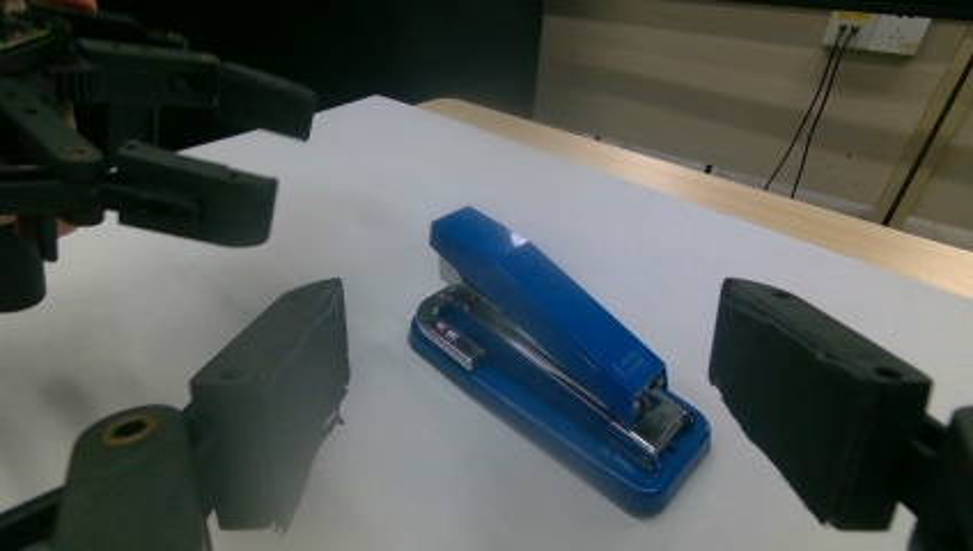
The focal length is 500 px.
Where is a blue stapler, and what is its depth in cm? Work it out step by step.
Position in the image: (515, 334)
Edge pixels: (443, 274), (692, 469)
Apparent span = √((692 − 443)² + (469 − 274)²) = 316 px
Real span ≈ 12.7 cm
Distance = focal length × real span ÷ apparent span = 500 × 12.7 ÷ 316 = 20.1 cm
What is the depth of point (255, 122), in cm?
22.2
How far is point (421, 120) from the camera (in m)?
0.491
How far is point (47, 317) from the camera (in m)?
0.258
